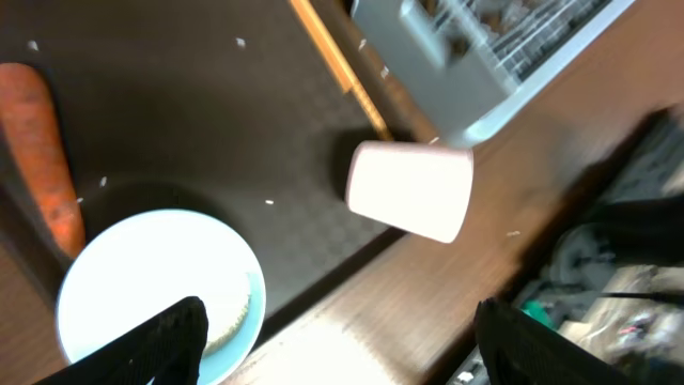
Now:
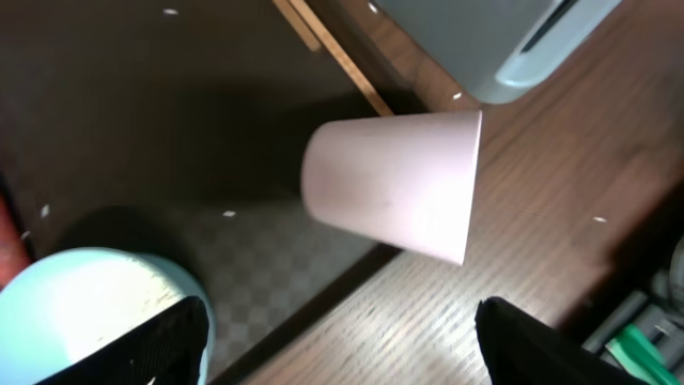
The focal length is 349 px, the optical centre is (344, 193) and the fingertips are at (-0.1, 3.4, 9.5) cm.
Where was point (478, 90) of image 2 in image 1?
[451, 137]
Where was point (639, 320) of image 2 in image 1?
[536, 297]
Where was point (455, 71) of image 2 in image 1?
[438, 122]
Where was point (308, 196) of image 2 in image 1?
[350, 191]
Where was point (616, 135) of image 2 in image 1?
[522, 181]
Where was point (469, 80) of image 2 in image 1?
[446, 130]
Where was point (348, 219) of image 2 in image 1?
[374, 210]
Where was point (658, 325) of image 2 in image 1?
[548, 303]
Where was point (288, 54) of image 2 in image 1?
[327, 90]
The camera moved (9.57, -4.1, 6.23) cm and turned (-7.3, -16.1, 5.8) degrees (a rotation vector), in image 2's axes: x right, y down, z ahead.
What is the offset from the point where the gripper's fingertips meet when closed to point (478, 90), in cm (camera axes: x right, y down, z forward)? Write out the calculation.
Same point in image 1: (451, 137)
Lens distortion: small
With the camera's turn undone = (451, 137) rotated by (7.3, 16.1, -5.8) degrees = (568, 60)
Shift in x = 568 - 478 = 90 px
Pixels from centre = 568 - 344 = 224 px
Depth = (focal length * move right - pixels from centre * move ahead) / shift = (349 * 9.57 - 224 * 6.23) / 90 = (3339.93 - 1395.52) / 90 = 1944.41 / 90 = 21.6 cm
Right of the camera = (x - centre x) * depth / focal length = (478 - 344) * 21.6 / 349 = 8.3 cm
Down from the camera = (y - centre y) * depth / focal length = (90 - 193) * 21.6 / 349 = -6.4 cm
From the fingertips = (right, down, depth) - fingertips = (8.3, -6.4, 21.6) - (-0.1, 3.4, 9.5) = (8.4, -9.8, 12.1) cm
Between the fingers? no
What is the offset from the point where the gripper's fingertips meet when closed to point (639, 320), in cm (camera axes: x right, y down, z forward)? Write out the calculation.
Same point in image 1: (536, 297)
Lens distortion: small
With the camera's turn undone = (536, 297) rotated by (7.3, 16.1, -5.8) degrees = (693, 239)
Shift in y = 239 - 320 = -81 px
Pixels from centre = 239 - 193 = 46 px
Depth = (focal length * move down - pixels from centre * move ahead) / shift = (349 * (-4.1) - 46 * 6.23) / (-81) = (-1430.9 - 286.58) / (-81) = -1717.48 / (-81) = 21.2 cm
Right of the camera: about 18.2 cm
Down from the camera: about 7.9 cm
From the fingertips = (right, down, depth) - fingertips = (18.2, 7.9, 21.2) - (-0.1, 3.4, 9.5) = (18.3, 4.5, 11.7) cm
Between the fingers? no
